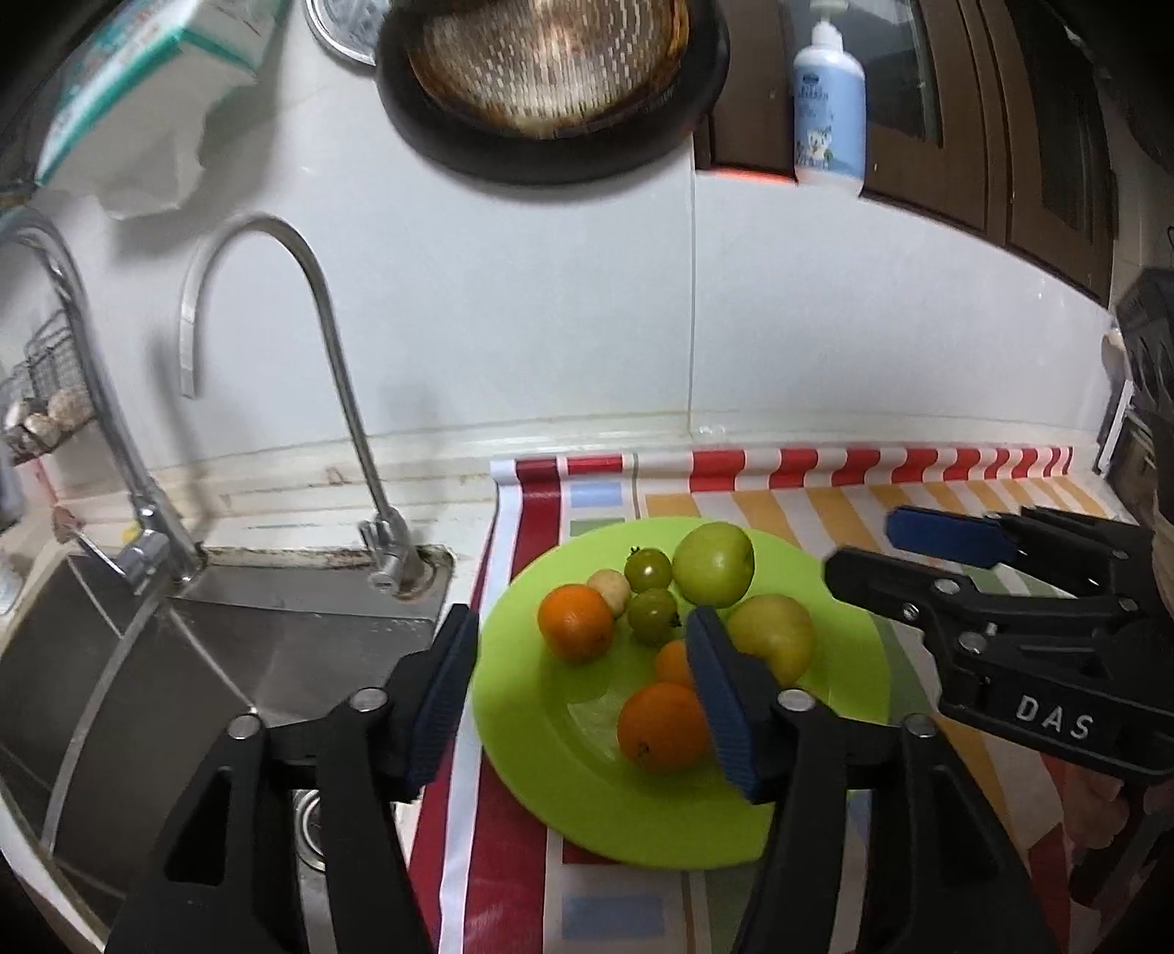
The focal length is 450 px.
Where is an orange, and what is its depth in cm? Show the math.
Location: (577, 622)
Edges: (558, 588), (593, 659)
Span in pixels = sqrt((593 - 558)^2 + (659 - 588)^2) = 79 px
Actual span ≈ 4.1 cm
Distance = focal length * actual span / span in pixels = 450 * 4.1 / 79 = 23.4 cm
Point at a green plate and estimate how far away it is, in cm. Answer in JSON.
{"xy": [558, 800], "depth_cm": 15.7}
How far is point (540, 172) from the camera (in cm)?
22.8
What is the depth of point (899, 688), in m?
0.193
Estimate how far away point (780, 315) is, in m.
0.297
